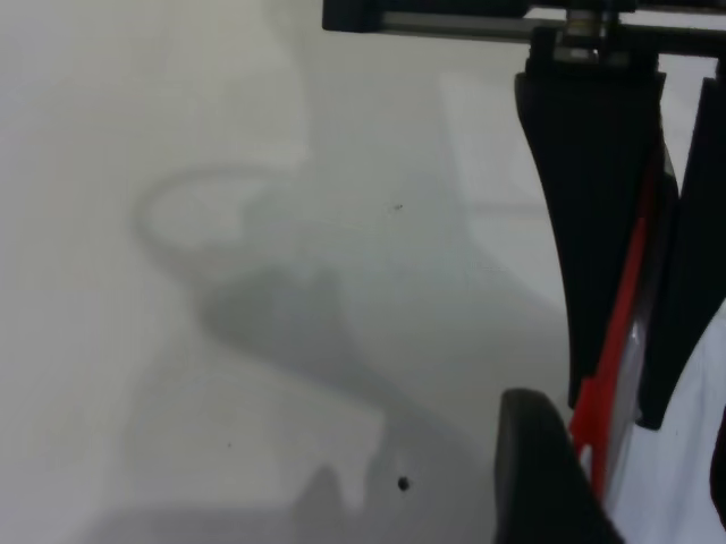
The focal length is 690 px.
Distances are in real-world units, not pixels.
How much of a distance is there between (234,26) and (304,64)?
0.035 meters

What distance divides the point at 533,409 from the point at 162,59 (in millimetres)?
245

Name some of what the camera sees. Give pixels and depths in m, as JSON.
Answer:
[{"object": "zipper", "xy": [618, 329], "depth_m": 0.118}]

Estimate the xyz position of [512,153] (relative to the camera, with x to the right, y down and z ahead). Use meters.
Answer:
(0.063, -0.057, 0.311)

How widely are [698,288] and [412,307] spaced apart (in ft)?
0.524

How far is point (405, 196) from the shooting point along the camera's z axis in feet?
0.952

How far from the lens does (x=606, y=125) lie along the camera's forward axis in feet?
0.372

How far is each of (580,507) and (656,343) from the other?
0.043m

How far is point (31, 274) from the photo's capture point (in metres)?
0.250

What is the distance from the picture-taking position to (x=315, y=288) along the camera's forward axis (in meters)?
0.267

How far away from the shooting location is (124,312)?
0.823 ft

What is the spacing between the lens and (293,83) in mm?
306

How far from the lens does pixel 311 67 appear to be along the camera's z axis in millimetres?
311

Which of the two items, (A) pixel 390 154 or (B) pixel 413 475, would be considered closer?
(B) pixel 413 475

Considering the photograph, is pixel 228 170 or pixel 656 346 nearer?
pixel 656 346

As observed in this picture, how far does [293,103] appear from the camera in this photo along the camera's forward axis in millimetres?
301

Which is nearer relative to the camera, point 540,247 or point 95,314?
point 95,314

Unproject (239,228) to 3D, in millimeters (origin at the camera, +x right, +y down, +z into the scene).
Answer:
(-51, -20, 272)
